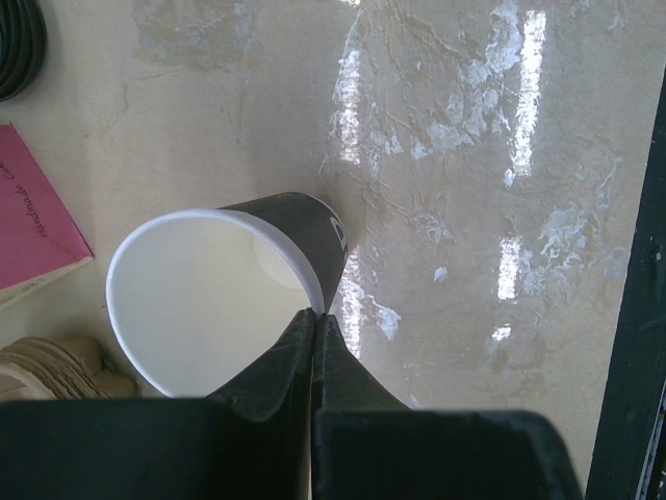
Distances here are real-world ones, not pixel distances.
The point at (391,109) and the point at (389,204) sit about 5.6 centimetres from each other.
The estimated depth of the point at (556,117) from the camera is 22.1 centimetres.
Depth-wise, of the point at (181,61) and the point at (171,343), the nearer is the point at (171,343).
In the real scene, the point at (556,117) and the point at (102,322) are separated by 34.6 centimetres, point to point.
